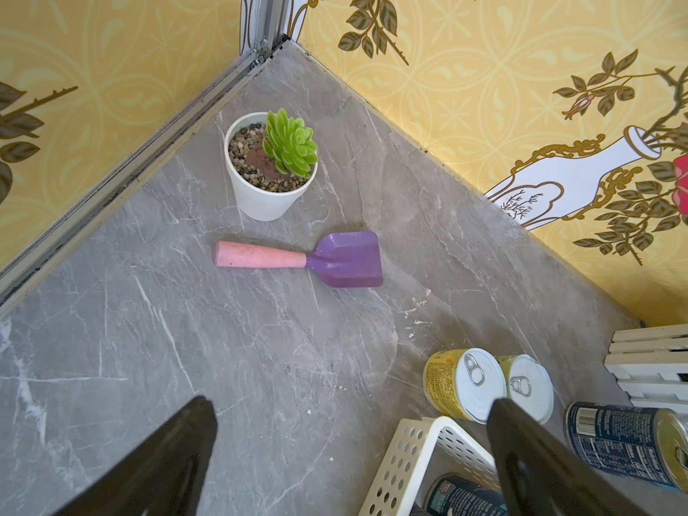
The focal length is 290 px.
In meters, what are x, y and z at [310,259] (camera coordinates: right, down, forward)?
(-0.041, 0.001, 0.355)

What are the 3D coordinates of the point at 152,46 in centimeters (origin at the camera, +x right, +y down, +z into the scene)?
(-20.2, -21.0, 30.1)

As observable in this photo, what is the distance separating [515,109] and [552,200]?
182 millimetres

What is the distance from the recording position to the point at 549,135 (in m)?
0.43

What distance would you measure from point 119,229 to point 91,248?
0.093 feet

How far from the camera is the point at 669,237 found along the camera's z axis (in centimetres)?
47.3

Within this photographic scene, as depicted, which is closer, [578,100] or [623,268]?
[578,100]

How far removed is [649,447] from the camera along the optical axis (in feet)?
1.14

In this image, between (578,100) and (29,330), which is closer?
(29,330)

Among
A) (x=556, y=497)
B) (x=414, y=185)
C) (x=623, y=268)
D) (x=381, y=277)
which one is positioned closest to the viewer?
(x=556, y=497)

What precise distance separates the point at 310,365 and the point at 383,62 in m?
0.43

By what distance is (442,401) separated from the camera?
1.143 ft

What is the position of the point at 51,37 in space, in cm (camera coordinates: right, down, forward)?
(-22.0, -15.5, 21.4)

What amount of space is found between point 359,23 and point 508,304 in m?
0.47

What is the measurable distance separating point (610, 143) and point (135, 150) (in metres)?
0.65

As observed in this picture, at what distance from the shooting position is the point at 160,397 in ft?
0.89

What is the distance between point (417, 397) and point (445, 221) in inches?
10.26

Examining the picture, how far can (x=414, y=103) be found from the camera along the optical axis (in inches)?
18.96

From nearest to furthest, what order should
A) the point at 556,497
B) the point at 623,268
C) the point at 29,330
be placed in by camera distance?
the point at 556,497 < the point at 29,330 < the point at 623,268

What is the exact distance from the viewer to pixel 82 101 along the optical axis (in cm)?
26.5

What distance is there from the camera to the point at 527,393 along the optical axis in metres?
0.36

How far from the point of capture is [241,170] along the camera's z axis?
0.28 meters

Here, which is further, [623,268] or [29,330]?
[623,268]
